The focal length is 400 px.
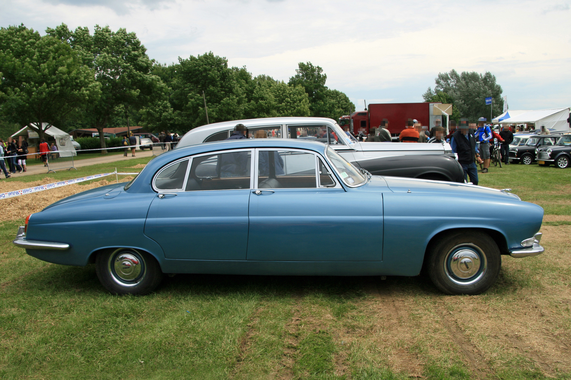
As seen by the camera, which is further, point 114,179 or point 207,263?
point 114,179

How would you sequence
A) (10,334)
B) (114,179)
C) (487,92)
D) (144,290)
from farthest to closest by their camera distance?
(487,92), (114,179), (144,290), (10,334)

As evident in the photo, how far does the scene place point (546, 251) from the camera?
5.33 meters

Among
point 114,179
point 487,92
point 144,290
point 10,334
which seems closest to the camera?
point 10,334

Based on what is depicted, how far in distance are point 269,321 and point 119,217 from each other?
1.83 m

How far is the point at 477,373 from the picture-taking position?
109 inches

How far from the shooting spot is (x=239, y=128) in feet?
23.7

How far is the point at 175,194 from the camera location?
4070mm

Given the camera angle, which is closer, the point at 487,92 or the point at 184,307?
the point at 184,307

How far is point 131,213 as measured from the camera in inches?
157

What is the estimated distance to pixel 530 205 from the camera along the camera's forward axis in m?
3.96

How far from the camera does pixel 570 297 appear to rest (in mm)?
3916

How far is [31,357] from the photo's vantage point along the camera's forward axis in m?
3.12

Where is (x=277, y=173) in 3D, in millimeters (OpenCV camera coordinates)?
(-86, -172, 4184)

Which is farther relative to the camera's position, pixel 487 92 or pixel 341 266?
pixel 487 92

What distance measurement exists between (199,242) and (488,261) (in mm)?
2843

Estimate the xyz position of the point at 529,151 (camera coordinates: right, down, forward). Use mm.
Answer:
(11470, -1823, 18578)

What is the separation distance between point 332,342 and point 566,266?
3.36m

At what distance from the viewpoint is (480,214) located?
12.3ft

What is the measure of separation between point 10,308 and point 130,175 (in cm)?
1237

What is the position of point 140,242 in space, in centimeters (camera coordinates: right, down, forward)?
(-145, 53, 398)

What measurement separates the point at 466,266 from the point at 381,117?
21.1 metres

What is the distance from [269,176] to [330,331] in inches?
65.0
